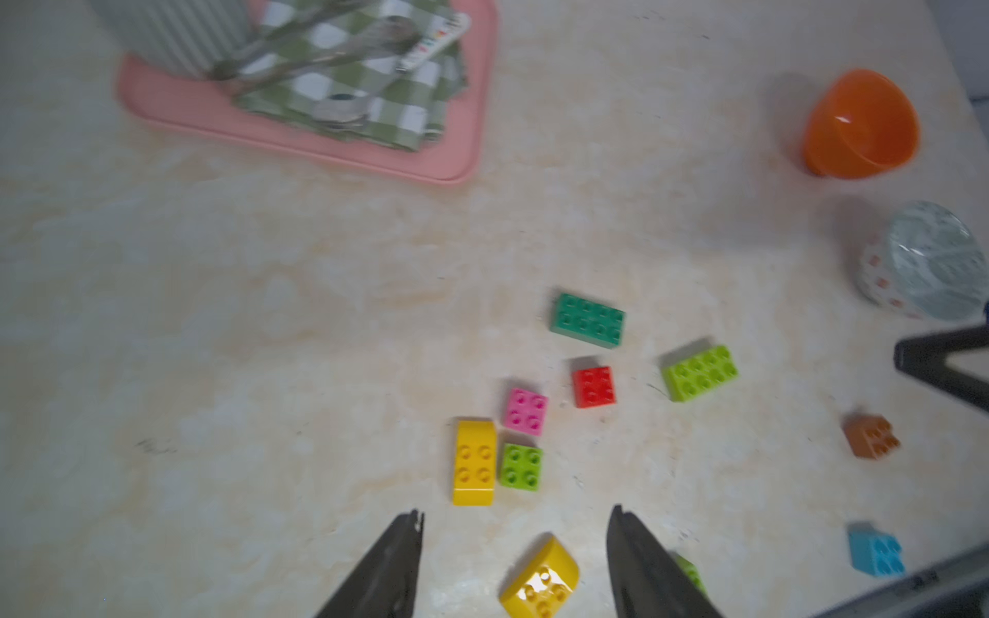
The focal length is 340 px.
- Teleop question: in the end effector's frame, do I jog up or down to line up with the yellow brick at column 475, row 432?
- down
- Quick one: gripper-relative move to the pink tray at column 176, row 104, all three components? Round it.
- left 28 cm, up 11 cm and forward 28 cm
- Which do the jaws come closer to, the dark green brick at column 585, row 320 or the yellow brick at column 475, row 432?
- the yellow brick
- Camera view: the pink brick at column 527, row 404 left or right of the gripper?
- right
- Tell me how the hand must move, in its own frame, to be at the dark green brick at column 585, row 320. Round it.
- right 7 cm, down 4 cm and forward 21 cm
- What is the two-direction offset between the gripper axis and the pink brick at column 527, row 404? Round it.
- right 2 cm and down 9 cm
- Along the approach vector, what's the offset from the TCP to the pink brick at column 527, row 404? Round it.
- 17 cm
